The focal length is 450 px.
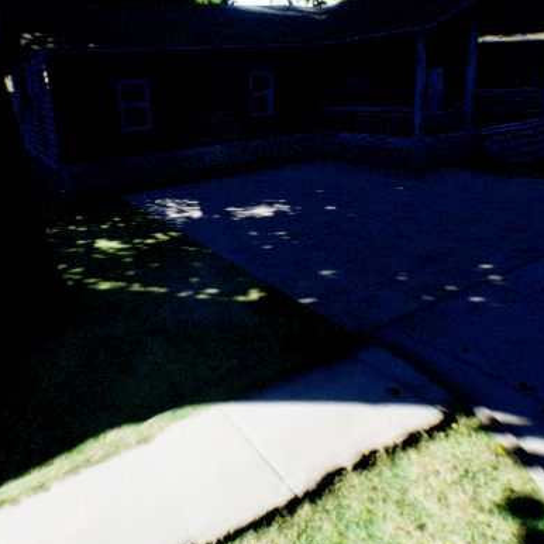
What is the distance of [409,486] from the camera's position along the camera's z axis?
402 centimetres

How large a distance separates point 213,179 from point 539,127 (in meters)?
12.9

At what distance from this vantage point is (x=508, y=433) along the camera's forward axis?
4.56 metres

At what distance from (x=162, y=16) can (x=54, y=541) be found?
17082mm

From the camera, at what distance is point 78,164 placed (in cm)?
1315

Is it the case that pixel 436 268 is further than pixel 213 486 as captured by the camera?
Yes

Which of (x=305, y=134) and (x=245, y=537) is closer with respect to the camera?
(x=245, y=537)

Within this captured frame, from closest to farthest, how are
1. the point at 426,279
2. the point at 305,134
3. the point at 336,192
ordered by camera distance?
the point at 426,279, the point at 336,192, the point at 305,134

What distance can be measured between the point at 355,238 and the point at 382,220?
141 cm

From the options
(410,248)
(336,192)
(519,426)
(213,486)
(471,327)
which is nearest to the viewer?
(213,486)

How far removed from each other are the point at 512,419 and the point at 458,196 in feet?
28.0

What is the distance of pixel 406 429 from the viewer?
15.0 feet

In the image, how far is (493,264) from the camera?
8218 millimetres

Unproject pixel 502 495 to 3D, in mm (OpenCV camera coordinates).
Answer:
(1692, 1624, 3983)

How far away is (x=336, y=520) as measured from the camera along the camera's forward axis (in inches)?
147

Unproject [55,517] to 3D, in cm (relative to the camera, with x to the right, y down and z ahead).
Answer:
(-170, 188, 365)

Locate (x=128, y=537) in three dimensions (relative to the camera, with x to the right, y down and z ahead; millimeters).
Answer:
(-1073, 1910, 3540)

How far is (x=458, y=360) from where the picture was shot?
5624mm

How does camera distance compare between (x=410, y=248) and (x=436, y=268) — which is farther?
(x=410, y=248)

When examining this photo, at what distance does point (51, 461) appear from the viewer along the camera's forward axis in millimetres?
4254

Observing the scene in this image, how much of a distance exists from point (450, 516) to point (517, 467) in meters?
0.83

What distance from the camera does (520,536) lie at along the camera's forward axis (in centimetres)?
369

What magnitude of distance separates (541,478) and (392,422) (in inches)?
44.3
